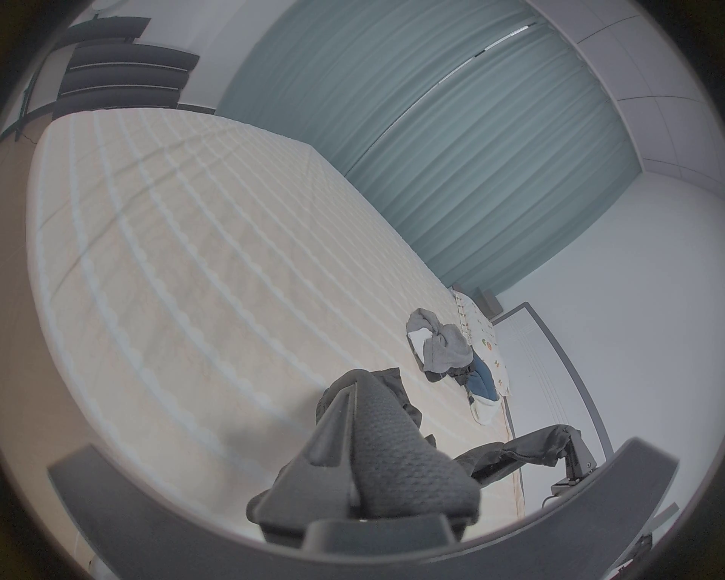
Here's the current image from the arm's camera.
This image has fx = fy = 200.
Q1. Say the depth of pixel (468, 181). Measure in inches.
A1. Around 49.0 in

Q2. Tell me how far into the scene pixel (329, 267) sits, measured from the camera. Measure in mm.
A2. Around 474 mm

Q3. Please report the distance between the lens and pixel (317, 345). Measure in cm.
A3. Around 31.9 cm

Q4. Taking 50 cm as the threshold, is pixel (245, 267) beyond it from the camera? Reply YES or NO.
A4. NO

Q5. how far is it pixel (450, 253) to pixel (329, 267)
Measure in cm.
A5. Around 138.5 cm

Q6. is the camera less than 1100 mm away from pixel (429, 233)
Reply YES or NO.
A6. NO

